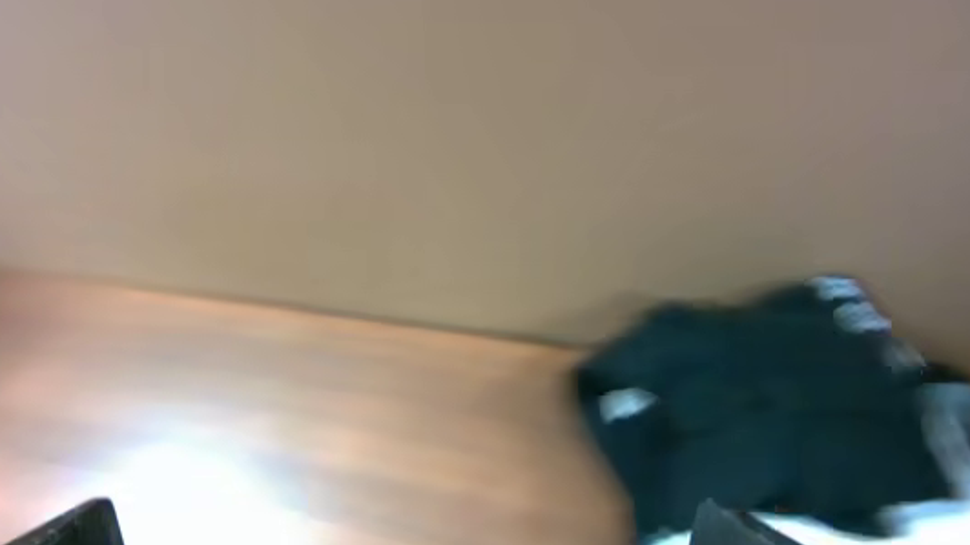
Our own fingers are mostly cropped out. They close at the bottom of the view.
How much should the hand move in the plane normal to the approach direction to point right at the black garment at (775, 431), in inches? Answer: 9 in to the right and 6 in down
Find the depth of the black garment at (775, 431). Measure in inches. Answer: 15 in
